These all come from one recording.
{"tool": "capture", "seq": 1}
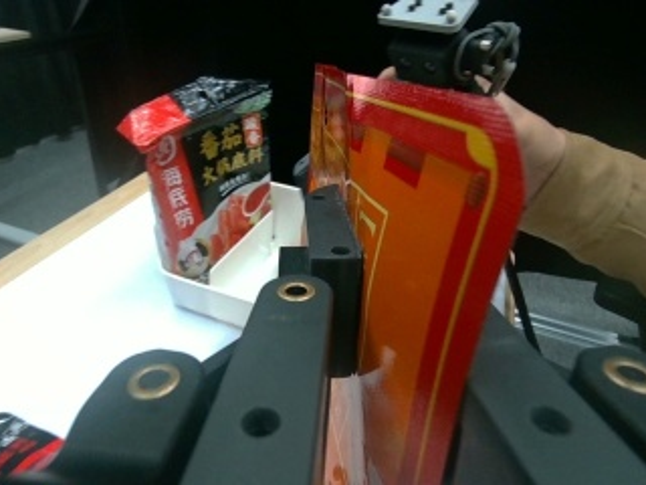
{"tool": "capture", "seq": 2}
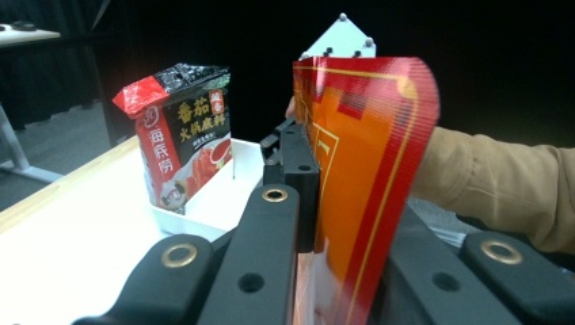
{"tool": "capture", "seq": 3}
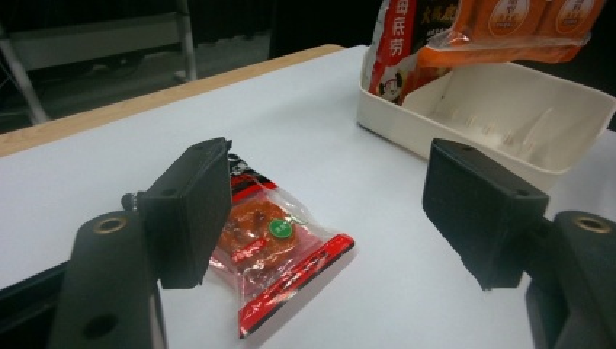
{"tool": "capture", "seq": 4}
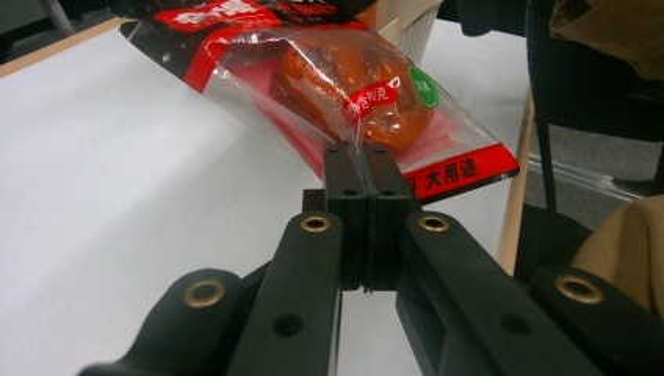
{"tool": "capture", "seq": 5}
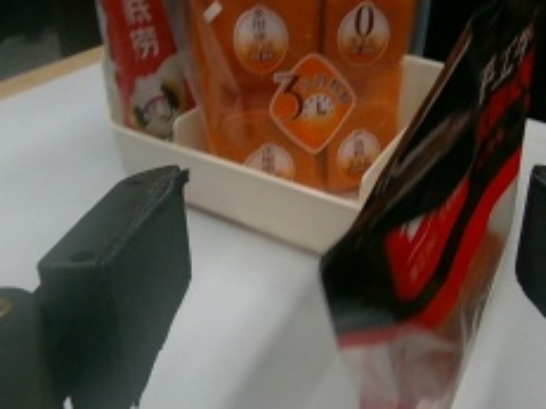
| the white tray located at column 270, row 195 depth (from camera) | 0.302 meters |
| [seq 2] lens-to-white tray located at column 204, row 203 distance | 0.412 meters |
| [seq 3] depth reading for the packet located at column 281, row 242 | 0.224 meters |
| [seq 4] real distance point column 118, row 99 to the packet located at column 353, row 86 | 0.316 meters |
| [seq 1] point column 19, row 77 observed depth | 2.080 meters |
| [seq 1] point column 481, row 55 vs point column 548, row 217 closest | point column 481, row 55 |
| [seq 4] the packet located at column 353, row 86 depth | 0.120 meters |
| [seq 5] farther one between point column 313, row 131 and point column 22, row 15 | point column 22, row 15 |
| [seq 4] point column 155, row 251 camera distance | 0.221 meters |
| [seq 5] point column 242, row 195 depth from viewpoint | 0.315 meters |
